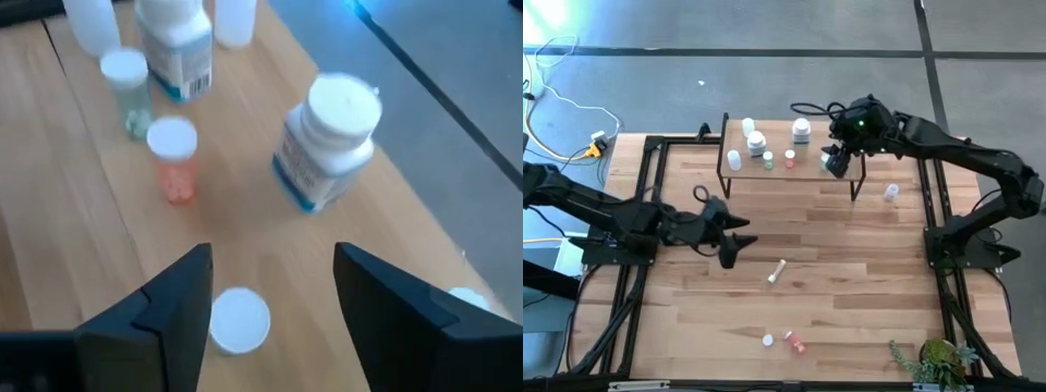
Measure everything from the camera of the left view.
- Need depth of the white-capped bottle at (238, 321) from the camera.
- 14.8cm or so.
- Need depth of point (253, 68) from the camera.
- 30.1cm or so.
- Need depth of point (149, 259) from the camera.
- 21.5cm or so.
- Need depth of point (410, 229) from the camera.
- 25.4cm or so.
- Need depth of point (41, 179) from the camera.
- 38.1cm or so.
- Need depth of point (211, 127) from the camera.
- 26.7cm or so.
